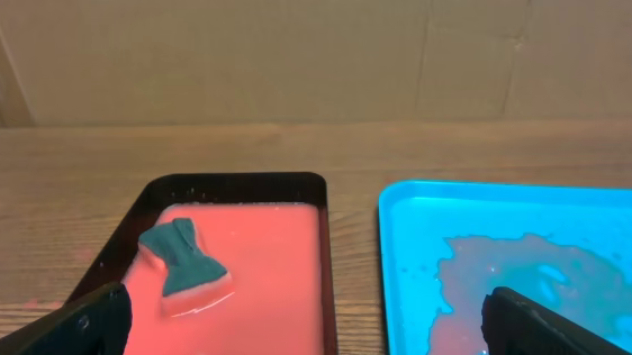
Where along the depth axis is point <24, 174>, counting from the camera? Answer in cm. Estimated at 47.9 cm.
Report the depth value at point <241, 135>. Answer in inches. It's roughly 22.6 in from the lens.
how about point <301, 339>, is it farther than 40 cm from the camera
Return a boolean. False
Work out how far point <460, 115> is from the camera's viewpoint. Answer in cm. 61.5 cm from the camera.
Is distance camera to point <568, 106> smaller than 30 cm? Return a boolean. False
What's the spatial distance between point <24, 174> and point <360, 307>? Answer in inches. Best guess: 18.9 in.
